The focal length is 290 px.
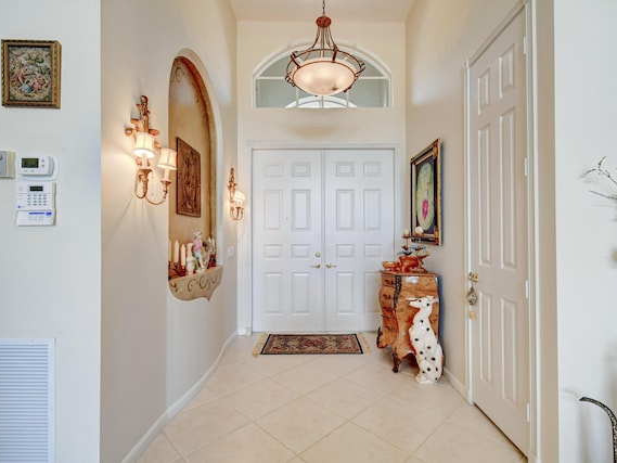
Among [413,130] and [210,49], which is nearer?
[210,49]

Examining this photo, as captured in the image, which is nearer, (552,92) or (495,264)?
(552,92)

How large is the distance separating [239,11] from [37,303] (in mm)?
3813

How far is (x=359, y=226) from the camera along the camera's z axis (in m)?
3.82

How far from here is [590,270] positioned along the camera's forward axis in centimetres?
133

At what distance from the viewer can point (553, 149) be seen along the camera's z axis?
136cm

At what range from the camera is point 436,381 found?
98.0 inches

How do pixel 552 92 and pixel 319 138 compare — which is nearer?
pixel 552 92

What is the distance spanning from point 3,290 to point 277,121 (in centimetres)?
309

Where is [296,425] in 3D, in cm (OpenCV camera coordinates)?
(-8, 131, 195)

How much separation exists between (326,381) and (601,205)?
2272 mm

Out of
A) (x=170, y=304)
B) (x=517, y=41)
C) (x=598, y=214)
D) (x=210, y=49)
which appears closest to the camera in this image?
(x=598, y=214)

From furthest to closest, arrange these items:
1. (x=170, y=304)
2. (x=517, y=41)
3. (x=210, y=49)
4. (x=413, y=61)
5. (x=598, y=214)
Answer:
(x=413, y=61)
(x=210, y=49)
(x=170, y=304)
(x=517, y=41)
(x=598, y=214)

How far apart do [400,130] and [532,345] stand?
2.98 meters

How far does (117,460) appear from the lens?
1.55 m

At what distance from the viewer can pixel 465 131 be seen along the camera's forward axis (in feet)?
7.20

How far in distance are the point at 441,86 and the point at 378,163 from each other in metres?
1.30

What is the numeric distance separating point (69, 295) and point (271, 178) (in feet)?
8.81

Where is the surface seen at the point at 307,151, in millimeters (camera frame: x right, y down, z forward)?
(-4, -1068, 3844)

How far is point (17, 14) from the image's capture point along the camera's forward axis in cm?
148

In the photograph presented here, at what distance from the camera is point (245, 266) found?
382cm

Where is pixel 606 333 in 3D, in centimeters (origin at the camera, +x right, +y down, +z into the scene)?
(145, 50, 133)

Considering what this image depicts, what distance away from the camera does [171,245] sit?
2357mm
